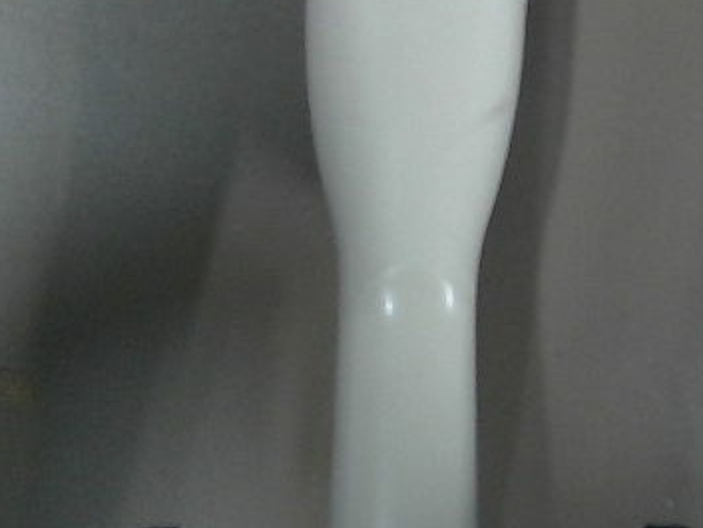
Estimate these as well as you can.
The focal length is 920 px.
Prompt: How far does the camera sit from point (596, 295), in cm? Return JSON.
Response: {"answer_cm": 21.4}

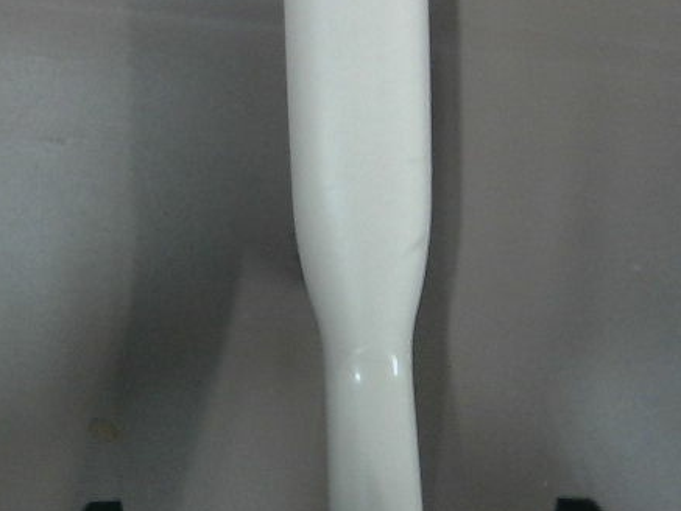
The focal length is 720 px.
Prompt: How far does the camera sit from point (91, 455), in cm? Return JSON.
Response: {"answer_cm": 24.3}

